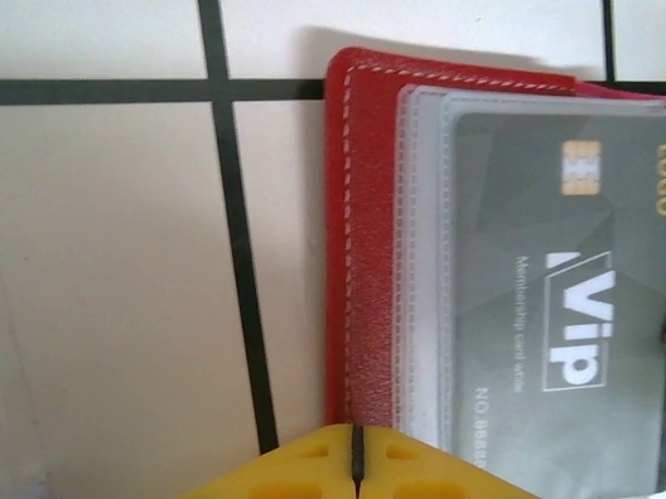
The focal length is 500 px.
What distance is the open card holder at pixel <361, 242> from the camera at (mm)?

93 millimetres

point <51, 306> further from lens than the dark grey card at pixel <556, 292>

no

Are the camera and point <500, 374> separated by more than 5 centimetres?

yes

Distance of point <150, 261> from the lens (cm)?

8.6 centimetres

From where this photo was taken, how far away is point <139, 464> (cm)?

8.6 centimetres

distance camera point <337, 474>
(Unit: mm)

71 millimetres

